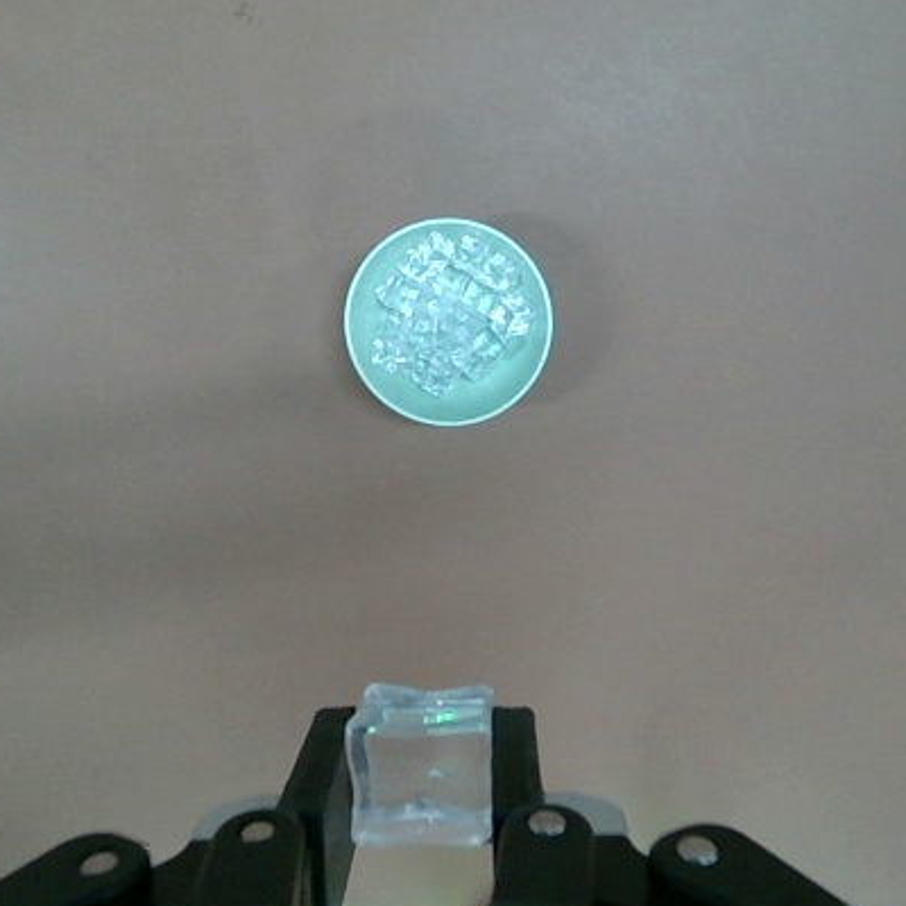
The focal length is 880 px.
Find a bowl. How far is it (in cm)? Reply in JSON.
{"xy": [363, 354], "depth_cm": 58.1}
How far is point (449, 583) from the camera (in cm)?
66.4
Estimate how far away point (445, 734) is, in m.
0.145
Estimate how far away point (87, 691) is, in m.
0.693
